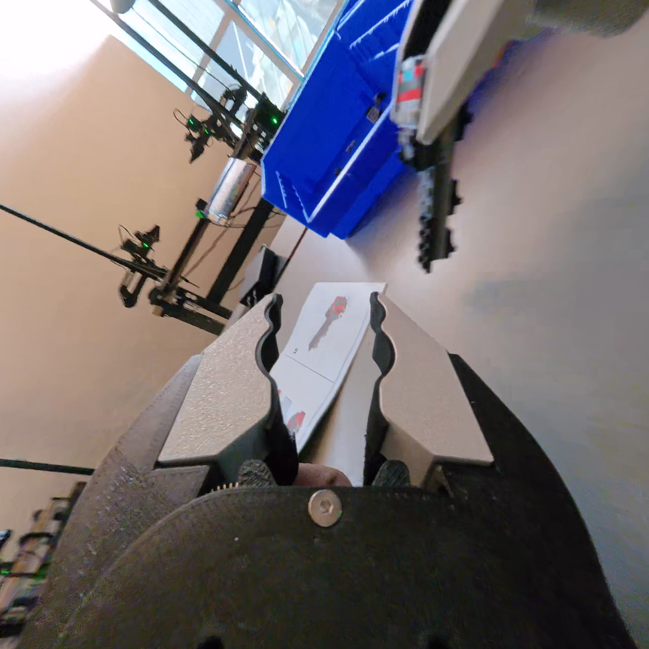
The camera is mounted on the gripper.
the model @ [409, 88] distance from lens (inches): 4.2
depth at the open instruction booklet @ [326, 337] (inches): 10.5
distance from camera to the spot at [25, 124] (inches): 69.1
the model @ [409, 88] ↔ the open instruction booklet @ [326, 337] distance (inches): 7.6
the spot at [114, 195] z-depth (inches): 80.1
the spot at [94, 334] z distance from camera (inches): 87.3
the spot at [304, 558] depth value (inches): 1.7
